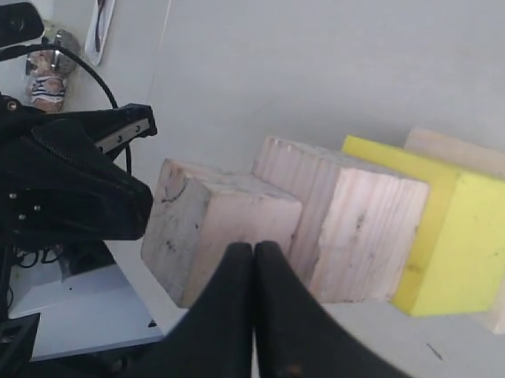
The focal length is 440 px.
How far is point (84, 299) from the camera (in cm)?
134.6
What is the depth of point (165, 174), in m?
0.161
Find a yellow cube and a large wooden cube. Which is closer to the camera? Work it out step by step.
Yellow cube: pixel (475, 210), depth ≈ 17.2 cm
Large wooden cube: pixel (209, 208), depth ≈ 13.5 cm
Depths: 13.5 < 17.2
Closer: large wooden cube
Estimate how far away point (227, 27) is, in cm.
60.7
